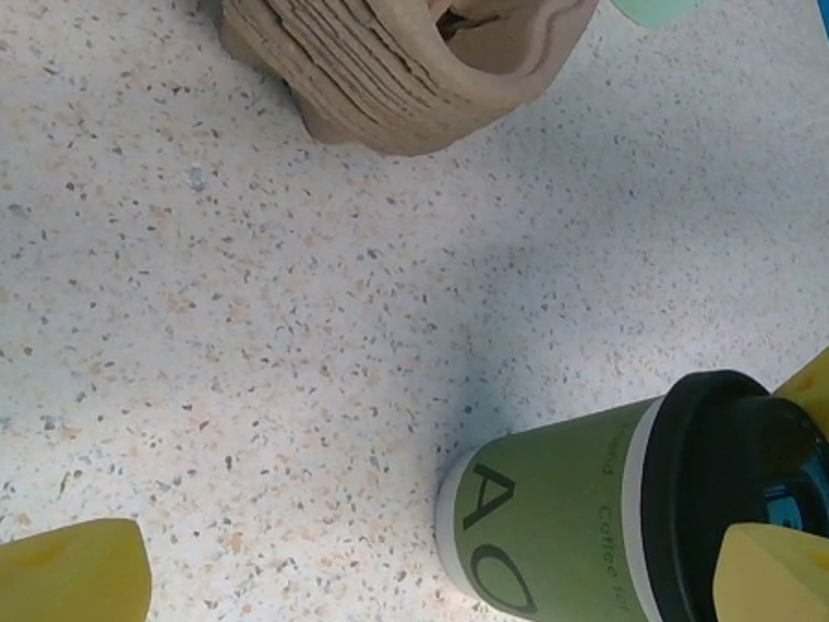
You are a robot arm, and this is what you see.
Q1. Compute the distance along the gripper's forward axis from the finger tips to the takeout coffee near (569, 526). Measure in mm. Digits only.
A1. 87

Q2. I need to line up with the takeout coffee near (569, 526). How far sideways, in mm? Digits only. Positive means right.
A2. 40

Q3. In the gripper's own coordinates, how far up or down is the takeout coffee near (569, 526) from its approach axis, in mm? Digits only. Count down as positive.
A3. 81

